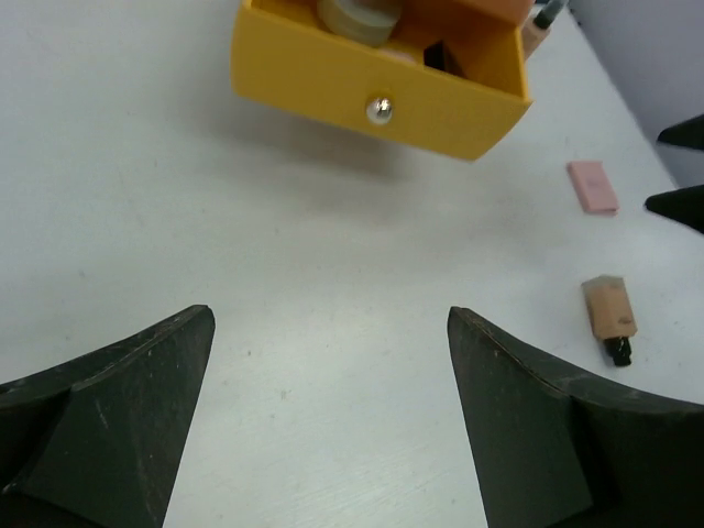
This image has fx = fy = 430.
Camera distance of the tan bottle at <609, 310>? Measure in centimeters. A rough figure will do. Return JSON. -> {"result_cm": 47}
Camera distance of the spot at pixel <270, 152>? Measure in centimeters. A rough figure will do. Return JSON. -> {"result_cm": 44}
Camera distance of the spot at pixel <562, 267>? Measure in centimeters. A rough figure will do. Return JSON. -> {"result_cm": 51}
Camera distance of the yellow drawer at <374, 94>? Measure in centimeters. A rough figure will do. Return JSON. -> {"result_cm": 32}
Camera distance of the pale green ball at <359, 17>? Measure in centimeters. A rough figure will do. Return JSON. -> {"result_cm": 37}
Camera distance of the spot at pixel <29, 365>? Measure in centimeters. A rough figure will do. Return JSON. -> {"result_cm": 31}
